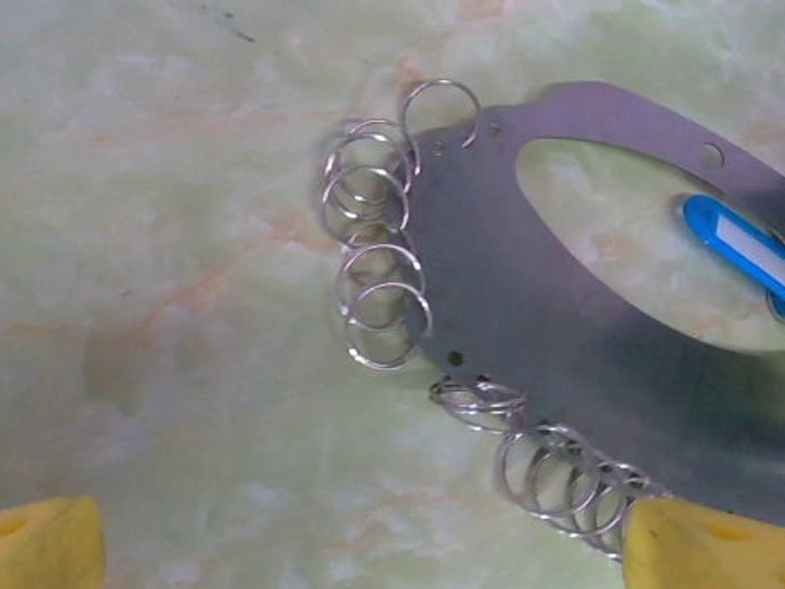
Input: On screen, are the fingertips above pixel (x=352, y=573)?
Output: Yes.
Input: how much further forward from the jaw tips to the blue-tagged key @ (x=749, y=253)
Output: About 114 mm along the axis.
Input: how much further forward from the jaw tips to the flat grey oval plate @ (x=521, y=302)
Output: About 89 mm along the axis.
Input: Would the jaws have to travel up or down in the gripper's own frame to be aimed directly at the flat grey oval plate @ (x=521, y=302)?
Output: Move the gripper down.
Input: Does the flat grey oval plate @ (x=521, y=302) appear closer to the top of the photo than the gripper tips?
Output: Yes.
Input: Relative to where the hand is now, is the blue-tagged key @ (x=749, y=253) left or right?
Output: Easy: right.
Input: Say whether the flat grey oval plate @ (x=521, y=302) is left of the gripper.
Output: no
